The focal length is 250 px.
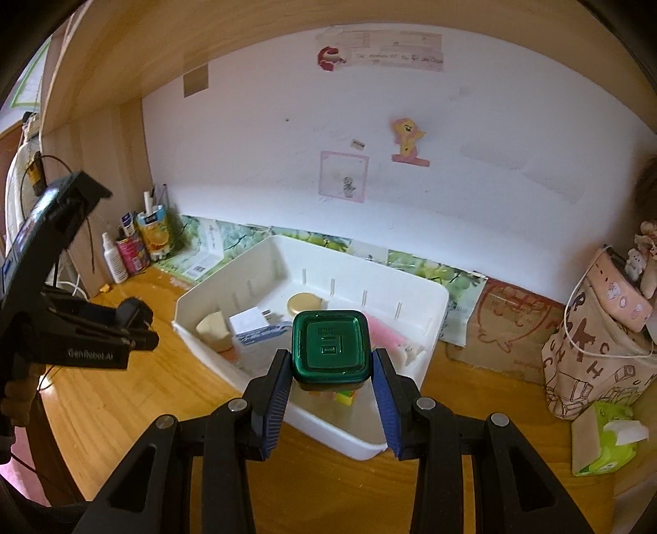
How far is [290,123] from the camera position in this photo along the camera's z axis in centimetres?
31.4

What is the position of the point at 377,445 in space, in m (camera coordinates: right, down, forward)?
(0.035, 0.121, 0.169)

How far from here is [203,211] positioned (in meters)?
0.492

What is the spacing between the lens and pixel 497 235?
285mm

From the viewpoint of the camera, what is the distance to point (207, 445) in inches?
2.05

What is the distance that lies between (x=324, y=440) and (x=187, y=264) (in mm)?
503

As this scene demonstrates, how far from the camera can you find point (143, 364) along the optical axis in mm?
307

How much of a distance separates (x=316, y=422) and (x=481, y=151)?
1.123 ft

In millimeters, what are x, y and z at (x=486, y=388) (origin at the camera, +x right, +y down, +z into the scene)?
(215, 138, 288)

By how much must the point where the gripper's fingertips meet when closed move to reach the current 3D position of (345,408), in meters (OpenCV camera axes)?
(0.013, 0.103, 0.148)

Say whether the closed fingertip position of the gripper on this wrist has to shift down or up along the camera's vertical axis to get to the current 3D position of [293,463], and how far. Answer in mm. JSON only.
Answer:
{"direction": "down", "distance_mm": 150}

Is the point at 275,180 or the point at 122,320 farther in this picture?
the point at 275,180

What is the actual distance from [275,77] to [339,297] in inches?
14.92

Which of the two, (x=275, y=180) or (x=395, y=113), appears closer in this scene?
(x=395, y=113)

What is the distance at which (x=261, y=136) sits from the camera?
343mm

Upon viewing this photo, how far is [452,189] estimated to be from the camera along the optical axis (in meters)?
0.281

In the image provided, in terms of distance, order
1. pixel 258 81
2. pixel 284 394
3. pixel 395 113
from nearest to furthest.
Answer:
pixel 284 394 → pixel 395 113 → pixel 258 81

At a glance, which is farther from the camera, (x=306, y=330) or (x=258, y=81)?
(x=258, y=81)

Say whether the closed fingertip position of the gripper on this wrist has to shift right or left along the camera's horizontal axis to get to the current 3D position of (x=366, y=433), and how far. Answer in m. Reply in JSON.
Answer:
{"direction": "right", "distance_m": 0.036}

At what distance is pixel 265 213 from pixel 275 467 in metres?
0.393

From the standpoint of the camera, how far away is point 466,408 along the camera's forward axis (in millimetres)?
269

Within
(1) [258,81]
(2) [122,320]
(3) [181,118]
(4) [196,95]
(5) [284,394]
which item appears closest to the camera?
(5) [284,394]

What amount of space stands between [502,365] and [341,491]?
0.290 metres

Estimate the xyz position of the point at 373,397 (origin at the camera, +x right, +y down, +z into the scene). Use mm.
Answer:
(50, 131, 289)

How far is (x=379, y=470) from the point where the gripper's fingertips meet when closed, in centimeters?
18.6

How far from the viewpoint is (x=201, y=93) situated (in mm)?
320

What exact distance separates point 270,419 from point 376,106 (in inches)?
13.38
